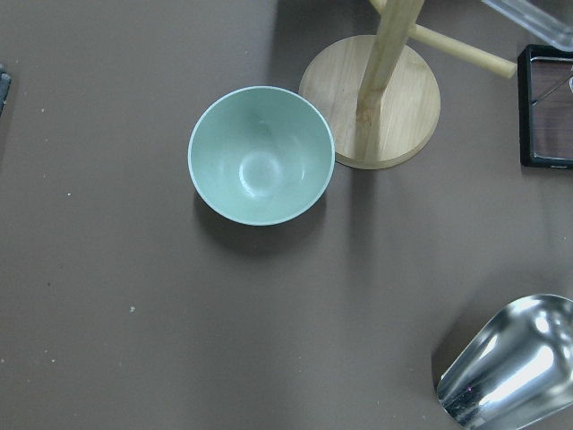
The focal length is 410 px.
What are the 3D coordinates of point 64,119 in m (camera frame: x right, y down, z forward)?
(-0.242, -0.102, 0.448)

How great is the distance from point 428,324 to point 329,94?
0.253 metres

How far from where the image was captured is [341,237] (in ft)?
1.369

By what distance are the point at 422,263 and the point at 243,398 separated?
8.48 inches

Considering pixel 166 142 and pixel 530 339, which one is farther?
pixel 166 142

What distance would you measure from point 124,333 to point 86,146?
0.658ft

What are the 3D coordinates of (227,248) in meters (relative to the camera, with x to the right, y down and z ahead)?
(-0.060, 0.035, 0.417)

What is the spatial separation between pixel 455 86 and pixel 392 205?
152mm

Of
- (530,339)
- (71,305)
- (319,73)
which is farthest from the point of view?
(319,73)

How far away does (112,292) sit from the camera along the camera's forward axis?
1.344 feet

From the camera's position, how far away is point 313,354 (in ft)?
1.295

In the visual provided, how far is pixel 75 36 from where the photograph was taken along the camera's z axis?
0.469 metres

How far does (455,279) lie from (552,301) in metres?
0.084

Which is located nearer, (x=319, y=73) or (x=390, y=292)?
(x=390, y=292)

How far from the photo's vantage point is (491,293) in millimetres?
404

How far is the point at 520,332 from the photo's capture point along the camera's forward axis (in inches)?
14.67

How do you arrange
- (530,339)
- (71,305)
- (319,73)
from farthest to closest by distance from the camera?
(319,73)
(71,305)
(530,339)

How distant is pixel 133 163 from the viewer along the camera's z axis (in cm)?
43.7

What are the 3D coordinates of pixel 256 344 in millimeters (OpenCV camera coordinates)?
(-30, 125, 397)

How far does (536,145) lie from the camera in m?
0.427

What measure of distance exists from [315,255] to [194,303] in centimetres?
12.8

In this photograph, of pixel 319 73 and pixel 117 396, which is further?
pixel 319 73

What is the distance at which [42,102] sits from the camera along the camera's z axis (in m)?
0.453
